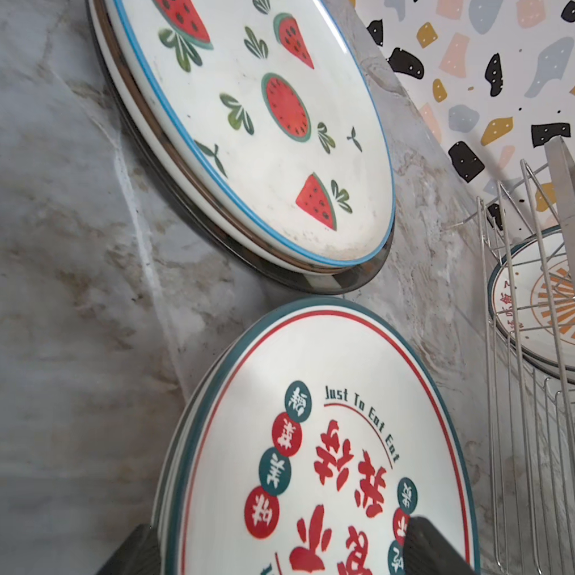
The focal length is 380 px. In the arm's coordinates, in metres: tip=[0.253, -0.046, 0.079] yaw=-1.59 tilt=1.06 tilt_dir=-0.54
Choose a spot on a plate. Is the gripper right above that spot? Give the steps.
Plate: pixel (320, 449)
Spot straight below the gripper: (213, 530)
Offset right in the picture ≈ 0.062 m
Offset up in the picture ≈ 0.027 m
Picture right, in the arm's axes = (cos(yaw), sin(yaw)) = (cos(-1.59), sin(-1.59)) = (-0.019, -1.000)
Picture up, in the arm's axes = (-sin(yaw), cos(yaw)) = (1.000, -0.019)
Move = offset right × picture right + offset up × picture up = 0.062 × (-0.019, -1.000) + 0.027 × (1.000, -0.019) = (0.026, -0.063) m
Goal = tip + move = (0.253, -0.046) + (0.026, -0.063) = (0.279, -0.109) m
Length of the move = √(0.026² + (-0.063)²) = 0.068 m
Lined up (within 0.02 m)? 0.068 ≥ 0.02, so no
